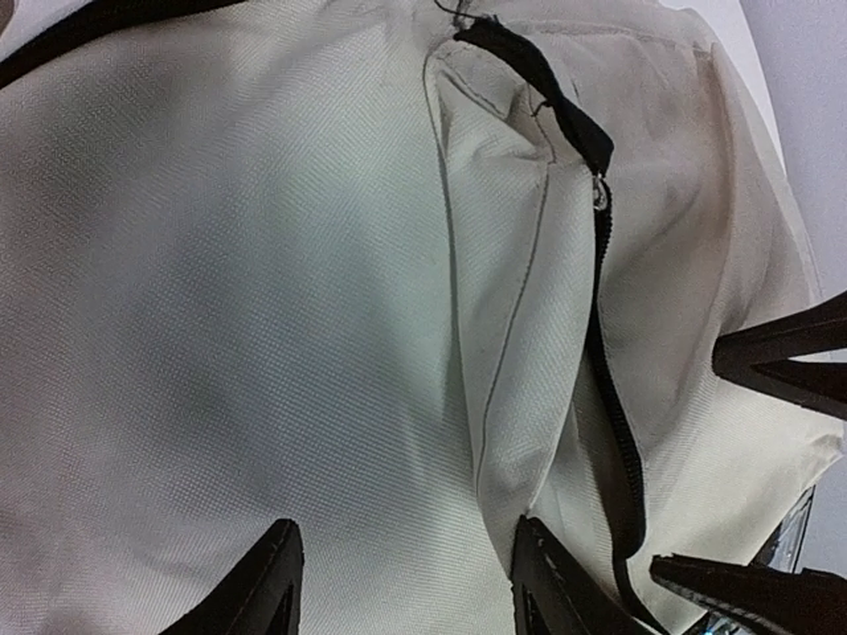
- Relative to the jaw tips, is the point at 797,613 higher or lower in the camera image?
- The point at 797,613 is lower in the camera image.
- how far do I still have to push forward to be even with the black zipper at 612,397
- Ignoring sideways offset, the black zipper at 612,397 is ahead of the fingertips along the approach axis by 3.7 cm.
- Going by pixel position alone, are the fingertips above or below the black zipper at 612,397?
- The fingertips appear below the black zipper at 612,397 in the image.
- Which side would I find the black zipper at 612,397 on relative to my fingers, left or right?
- To grasp the black zipper at 612,397, the jaws have to slide right.
